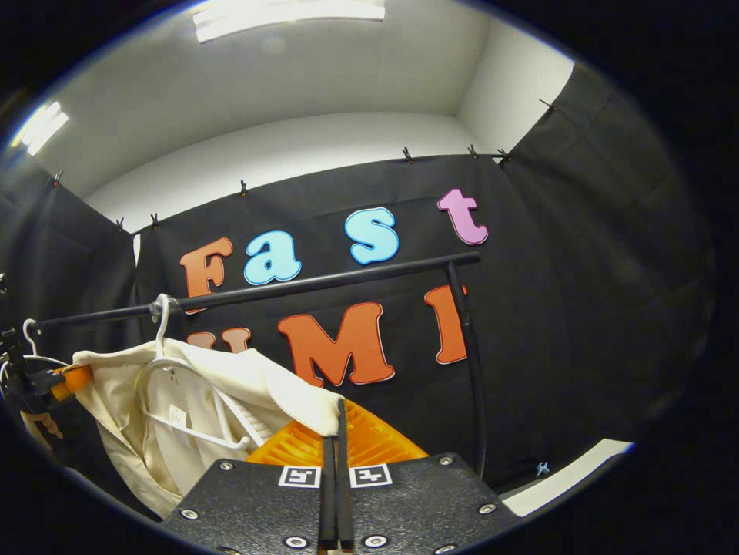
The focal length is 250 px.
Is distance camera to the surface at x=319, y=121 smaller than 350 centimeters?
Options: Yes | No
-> Yes
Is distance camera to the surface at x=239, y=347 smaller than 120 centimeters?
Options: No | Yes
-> Yes
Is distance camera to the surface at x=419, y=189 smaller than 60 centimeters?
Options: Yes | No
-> No
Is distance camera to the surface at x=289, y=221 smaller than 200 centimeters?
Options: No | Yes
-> Yes
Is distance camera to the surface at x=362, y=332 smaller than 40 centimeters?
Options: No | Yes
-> No
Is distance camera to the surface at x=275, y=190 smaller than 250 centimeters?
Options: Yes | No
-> Yes
